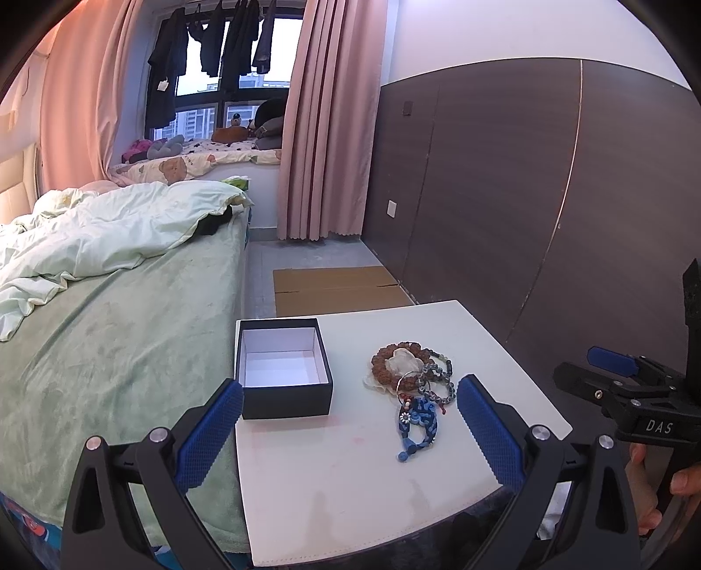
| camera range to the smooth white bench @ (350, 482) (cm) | 23.1 |
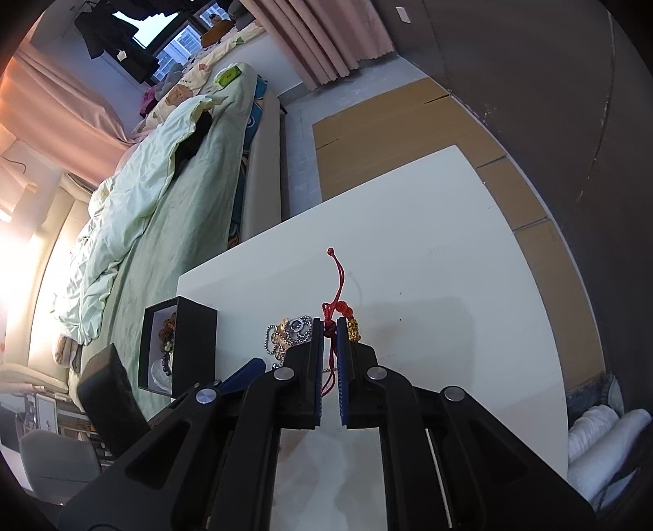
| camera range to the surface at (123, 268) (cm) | 60.9 |
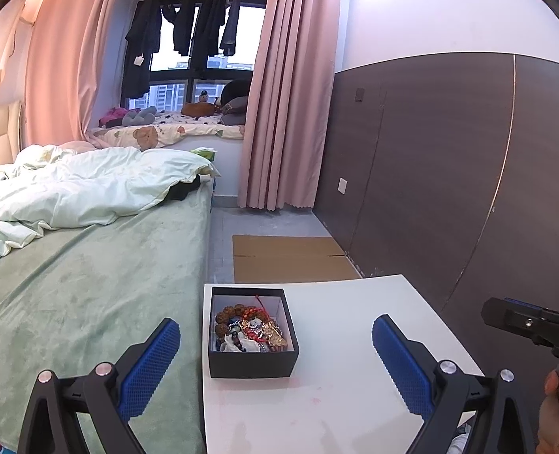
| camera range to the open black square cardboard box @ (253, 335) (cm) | 29.1 |
